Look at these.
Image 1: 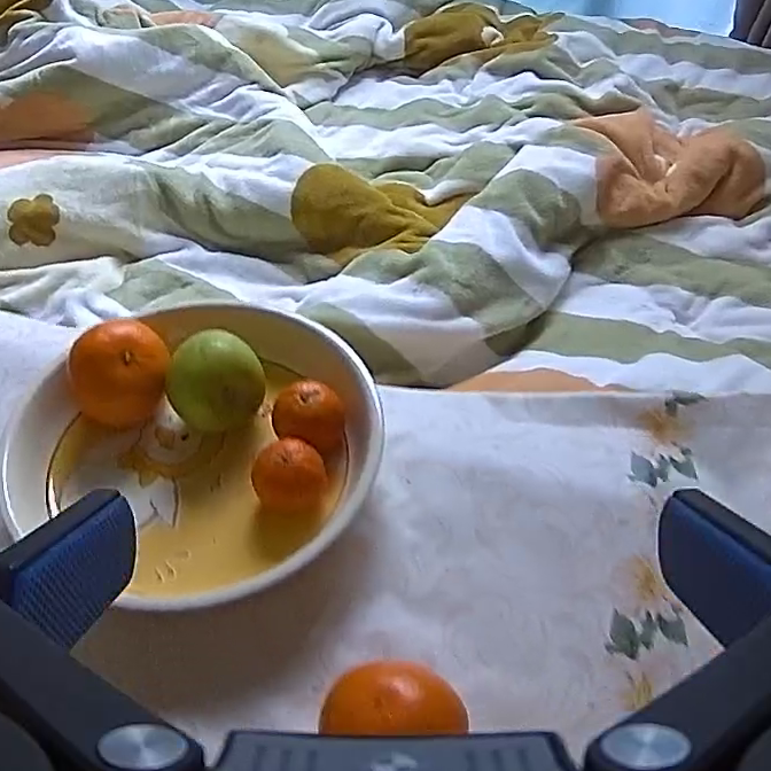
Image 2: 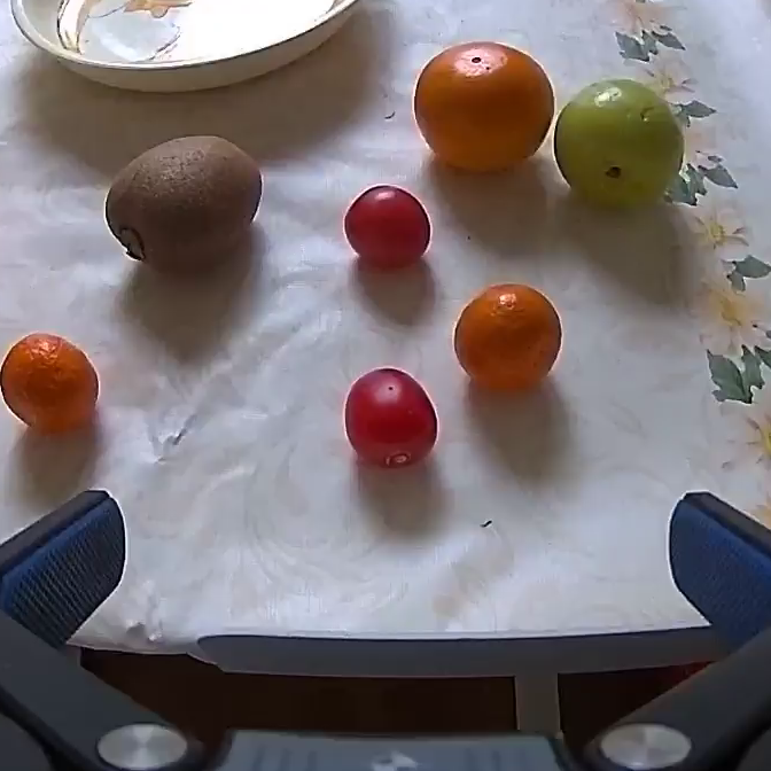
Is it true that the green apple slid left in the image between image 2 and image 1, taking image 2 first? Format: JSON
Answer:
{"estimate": "yes"}
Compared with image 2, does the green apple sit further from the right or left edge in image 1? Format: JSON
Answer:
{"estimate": "right"}
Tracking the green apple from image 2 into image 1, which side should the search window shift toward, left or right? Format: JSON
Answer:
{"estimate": "left"}
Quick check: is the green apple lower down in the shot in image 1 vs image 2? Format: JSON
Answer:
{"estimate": "yes"}
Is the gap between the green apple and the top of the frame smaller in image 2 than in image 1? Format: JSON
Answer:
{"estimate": "yes"}
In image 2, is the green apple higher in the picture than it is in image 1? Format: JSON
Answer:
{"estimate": "yes"}
